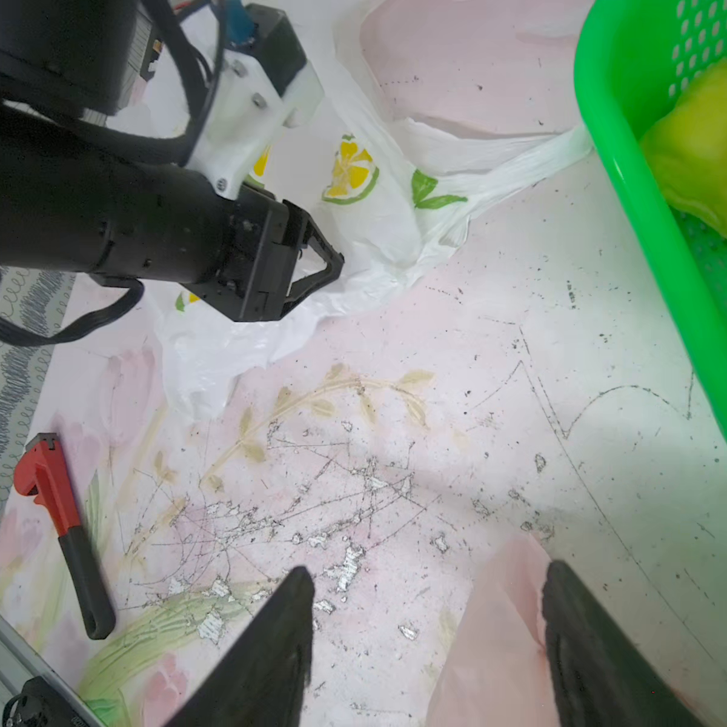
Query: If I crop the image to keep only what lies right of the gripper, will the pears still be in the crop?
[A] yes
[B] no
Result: A
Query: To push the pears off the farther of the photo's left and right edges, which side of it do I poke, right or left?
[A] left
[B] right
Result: B
